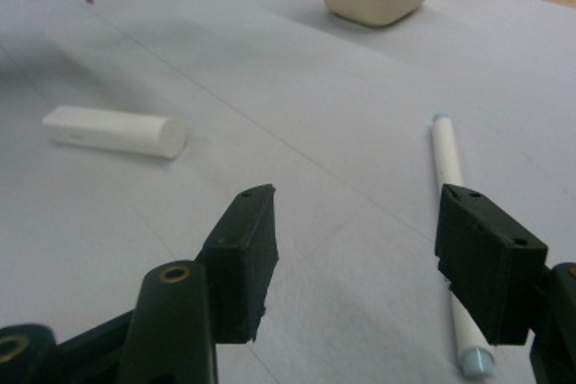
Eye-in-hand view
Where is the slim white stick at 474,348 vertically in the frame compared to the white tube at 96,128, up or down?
down
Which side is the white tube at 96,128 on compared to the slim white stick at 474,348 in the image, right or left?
left
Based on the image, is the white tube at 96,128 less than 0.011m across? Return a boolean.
false
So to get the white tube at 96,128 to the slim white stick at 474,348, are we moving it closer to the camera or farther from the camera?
closer
